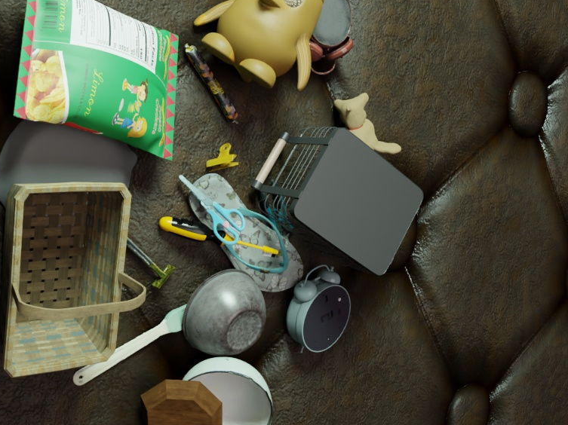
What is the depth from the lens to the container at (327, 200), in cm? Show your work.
Edges: (268, 154), (408, 229)
True size across the view ≈ 26.0 cm
Apparent size = sqrt((408 - 268)^2 + (229 - 154)^2) = 159 px
Focal length ≈ 690 px
Distance from the camera = focal length * true size / apparent size = 690 * 26.0 / 159 = 112.8 cm
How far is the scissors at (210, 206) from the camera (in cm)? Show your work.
Edges: (183, 175), (228, 247)
True size across the view ≈ 13.2 cm
Apparent size = sqrt((228 - 183)^2 + (247 - 175)^2) = 85 px
Distance from the camera = focal length * true size / apparent size = 690 * 13.2 / 85 = 107.2 cm
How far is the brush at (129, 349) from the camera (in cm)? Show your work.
Edges: (75, 384), (183, 315)
True size across the view ≈ 19.6 cm
Apparent size = sqrt((183 - 75)^2 + (384 - 315)^2) = 128 px
Distance from the camera = focal length * true size / apparent size = 690 * 19.6 / 128 = 105.7 cm
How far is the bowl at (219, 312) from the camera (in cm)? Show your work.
Edges: (227, 269), (227, 356)
True size across the view ≈ 13.7 cm
Apparent size = 356 - 269 = 87 px
Distance from the camera = focal length * true size / apparent size = 690 * 13.7 / 87 = 108.7 cm
